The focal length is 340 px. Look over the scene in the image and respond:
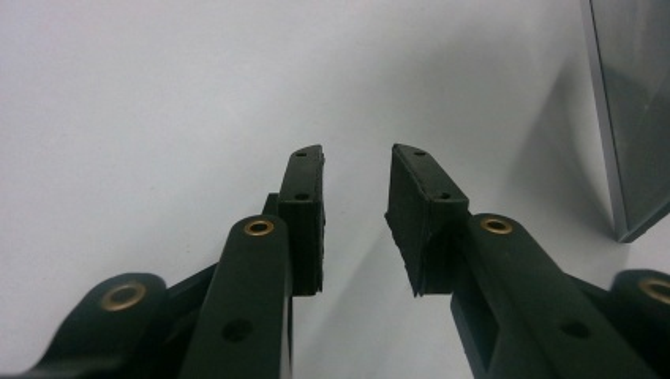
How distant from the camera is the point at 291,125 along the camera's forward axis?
0.185 meters

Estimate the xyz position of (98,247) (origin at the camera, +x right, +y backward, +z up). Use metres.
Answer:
(-0.096, -0.139, -0.023)

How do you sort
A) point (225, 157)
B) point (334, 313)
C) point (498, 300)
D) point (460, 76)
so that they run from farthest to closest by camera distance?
point (460, 76) > point (225, 157) > point (334, 313) > point (498, 300)

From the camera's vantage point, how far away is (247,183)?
16.3 centimetres

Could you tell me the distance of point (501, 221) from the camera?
79 millimetres

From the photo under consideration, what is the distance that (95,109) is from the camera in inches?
6.90

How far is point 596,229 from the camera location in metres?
0.173

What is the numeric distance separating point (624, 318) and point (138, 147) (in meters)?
0.187

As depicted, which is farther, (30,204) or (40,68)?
(40,68)

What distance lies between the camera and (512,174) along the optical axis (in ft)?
0.608

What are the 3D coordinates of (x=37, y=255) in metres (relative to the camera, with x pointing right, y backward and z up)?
(-0.118, -0.135, -0.026)

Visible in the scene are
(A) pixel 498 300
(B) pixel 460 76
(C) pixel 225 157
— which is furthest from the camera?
(B) pixel 460 76

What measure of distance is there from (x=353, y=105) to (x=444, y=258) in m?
0.132

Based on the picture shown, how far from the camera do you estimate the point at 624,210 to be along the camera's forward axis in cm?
16.3

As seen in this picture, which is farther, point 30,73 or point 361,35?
point 361,35

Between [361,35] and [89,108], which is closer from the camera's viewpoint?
[89,108]

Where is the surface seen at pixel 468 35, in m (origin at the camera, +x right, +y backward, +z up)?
(0.098, -0.251, 0.114)

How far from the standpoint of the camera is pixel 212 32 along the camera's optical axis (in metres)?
0.218

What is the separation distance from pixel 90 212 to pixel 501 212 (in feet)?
0.624

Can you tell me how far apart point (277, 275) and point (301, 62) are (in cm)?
17.8

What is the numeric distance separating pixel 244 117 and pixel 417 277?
0.134 m

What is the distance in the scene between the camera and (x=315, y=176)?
0.315ft

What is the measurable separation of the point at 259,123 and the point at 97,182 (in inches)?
3.15
